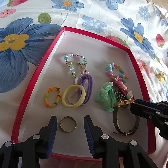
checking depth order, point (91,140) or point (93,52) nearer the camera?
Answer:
Point (91,140)
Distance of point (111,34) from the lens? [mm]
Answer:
Approx. 364 millimeters
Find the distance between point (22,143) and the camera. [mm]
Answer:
Approx. 63 millimeters
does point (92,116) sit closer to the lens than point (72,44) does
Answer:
Yes
